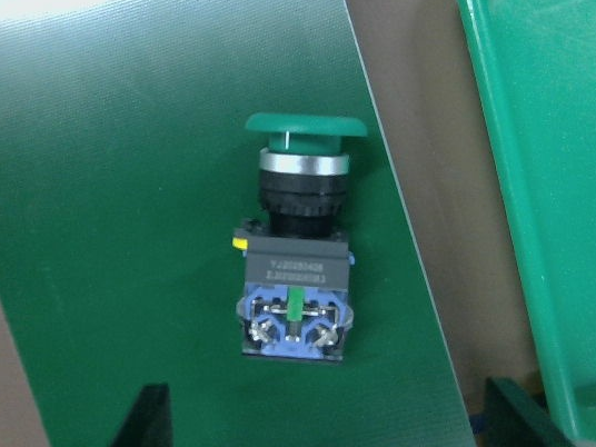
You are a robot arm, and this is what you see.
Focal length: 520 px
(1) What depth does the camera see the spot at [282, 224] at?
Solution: roughly 6.3 in
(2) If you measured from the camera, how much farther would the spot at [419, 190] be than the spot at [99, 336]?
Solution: roughly 2.7 in
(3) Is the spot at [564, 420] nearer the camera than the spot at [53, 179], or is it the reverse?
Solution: the spot at [53, 179]
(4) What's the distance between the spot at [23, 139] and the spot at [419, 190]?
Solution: roughly 6.8 in
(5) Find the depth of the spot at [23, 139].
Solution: roughly 7.1 in
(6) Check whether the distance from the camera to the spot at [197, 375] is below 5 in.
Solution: no
